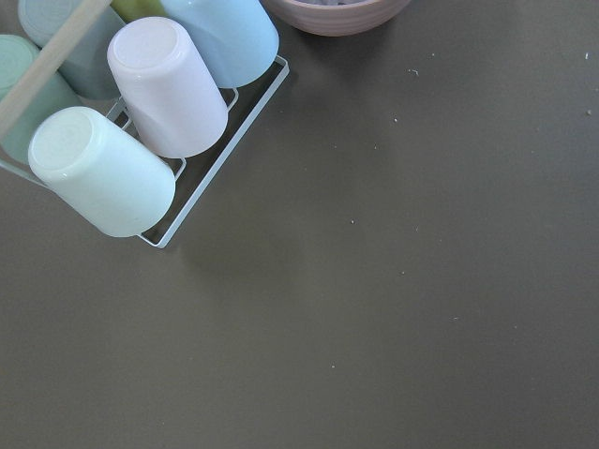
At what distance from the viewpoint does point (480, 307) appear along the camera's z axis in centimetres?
38.9

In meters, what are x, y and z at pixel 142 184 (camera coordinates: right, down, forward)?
(-0.114, -0.029, 0.318)

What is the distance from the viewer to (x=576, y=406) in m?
0.36

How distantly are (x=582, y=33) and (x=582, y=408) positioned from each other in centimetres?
35.4

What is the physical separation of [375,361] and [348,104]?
0.25 metres

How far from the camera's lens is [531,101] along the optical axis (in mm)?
422

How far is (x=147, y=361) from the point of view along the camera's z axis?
41.1cm

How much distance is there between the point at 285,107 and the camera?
449mm

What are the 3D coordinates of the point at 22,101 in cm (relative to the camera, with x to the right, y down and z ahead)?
(-18.4, -8.1, 28.8)

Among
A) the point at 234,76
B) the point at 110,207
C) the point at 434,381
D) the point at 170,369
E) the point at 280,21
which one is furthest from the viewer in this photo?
the point at 280,21

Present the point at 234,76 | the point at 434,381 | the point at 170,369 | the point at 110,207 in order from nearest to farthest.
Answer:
the point at 110,207 < the point at 234,76 < the point at 434,381 < the point at 170,369

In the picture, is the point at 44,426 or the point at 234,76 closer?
the point at 234,76

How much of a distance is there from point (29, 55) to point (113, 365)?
275 millimetres

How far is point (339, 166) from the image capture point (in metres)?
0.43

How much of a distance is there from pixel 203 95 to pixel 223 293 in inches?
7.36

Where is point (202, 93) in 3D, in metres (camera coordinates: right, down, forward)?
(-0.072, -0.096, 0.321)

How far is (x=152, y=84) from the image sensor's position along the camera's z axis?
0.29 m

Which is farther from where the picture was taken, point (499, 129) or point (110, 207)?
point (499, 129)

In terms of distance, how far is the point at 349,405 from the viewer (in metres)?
0.38

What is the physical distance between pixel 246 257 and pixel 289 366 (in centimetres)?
11.0

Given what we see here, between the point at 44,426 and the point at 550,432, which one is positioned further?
the point at 44,426

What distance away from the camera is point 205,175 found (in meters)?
0.44

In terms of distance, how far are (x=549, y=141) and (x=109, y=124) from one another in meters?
0.38
